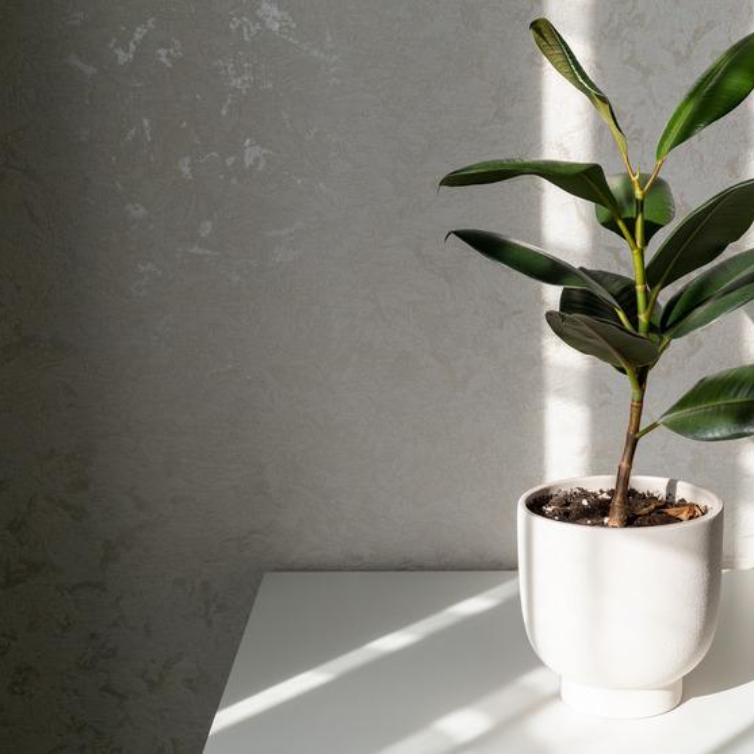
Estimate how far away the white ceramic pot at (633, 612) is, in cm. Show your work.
Opposite edges: (633, 476), (631, 718)
True size ≈ 20.9 cm
Size in pixels = √((633 − 631)² + (718 − 476)²) = 242 px
Focal length ≈ 1030 px
Distance from the camera = focal length × true size ÷ size in pixels = 1030 × 20.9 ÷ 242 = 89.0 cm
